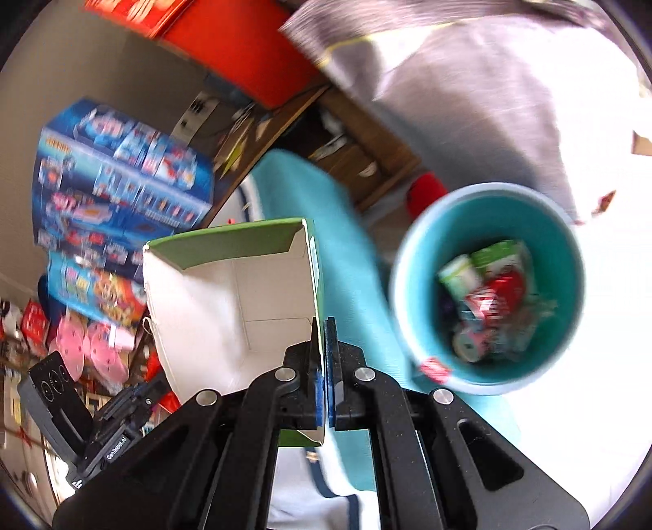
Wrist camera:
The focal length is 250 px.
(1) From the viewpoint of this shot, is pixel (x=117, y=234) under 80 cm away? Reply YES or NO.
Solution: YES
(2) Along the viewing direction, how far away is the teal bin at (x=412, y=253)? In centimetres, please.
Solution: roughly 29.2 cm
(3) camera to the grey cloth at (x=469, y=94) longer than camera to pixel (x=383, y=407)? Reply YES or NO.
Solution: YES
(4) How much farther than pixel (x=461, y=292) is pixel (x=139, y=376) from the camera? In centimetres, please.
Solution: roughly 71.4 cm
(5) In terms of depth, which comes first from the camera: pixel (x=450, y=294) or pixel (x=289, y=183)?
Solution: pixel (x=450, y=294)
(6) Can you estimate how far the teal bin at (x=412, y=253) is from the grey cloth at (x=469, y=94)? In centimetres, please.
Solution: roughly 23.7 cm
